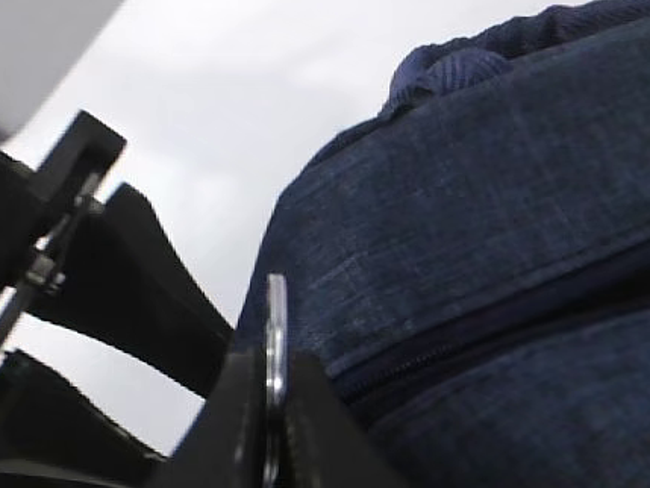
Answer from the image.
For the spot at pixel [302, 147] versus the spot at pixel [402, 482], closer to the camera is the spot at pixel [402, 482].
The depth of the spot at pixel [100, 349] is 40.5 cm.
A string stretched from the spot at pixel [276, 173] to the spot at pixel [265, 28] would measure 16.6 cm.
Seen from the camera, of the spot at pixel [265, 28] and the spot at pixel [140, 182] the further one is the spot at pixel [265, 28].
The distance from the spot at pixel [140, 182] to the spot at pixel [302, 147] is 11.1 cm.
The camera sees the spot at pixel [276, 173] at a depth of 47.4 cm.
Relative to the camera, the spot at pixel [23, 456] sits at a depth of 16.2 cm.
